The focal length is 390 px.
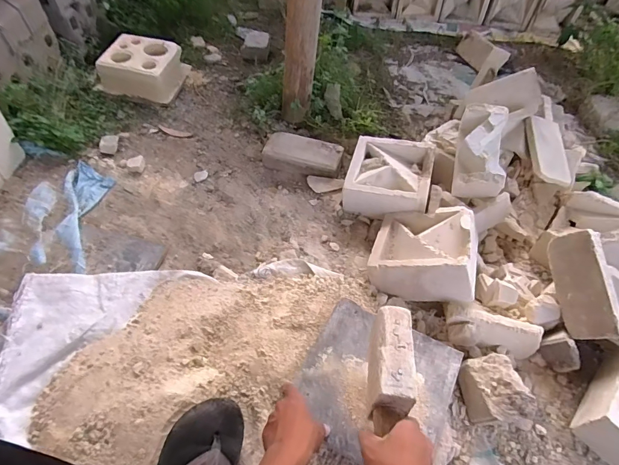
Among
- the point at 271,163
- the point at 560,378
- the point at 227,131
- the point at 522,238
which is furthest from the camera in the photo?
the point at 227,131

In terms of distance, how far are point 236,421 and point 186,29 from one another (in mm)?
1502

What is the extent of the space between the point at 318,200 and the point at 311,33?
0.44m

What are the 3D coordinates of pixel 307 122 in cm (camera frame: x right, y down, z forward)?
(-0.7, -33.4, 117.7)

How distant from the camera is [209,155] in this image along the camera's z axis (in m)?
1.12

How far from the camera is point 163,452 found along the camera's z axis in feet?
1.87

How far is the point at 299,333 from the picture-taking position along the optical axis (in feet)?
2.32

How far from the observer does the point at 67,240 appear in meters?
0.86

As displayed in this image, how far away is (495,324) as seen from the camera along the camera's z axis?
28.59 inches

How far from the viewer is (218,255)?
0.90m

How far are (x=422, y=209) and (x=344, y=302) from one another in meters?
0.30

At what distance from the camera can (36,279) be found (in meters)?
0.78

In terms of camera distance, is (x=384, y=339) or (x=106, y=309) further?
(x=106, y=309)

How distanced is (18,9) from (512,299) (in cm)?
146.5

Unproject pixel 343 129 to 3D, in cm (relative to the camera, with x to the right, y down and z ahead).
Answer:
(10.3, -30.7, 115.1)

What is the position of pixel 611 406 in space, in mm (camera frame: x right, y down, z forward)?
(492, 284, 623)

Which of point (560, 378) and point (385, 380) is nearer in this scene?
point (385, 380)

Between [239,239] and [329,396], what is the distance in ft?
1.43

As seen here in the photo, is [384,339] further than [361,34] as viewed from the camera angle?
No

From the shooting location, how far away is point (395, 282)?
797 mm

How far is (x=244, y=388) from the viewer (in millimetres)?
635

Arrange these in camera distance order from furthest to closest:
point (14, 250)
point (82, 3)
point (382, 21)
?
point (382, 21) → point (82, 3) → point (14, 250)

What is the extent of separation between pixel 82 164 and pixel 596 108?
1579mm
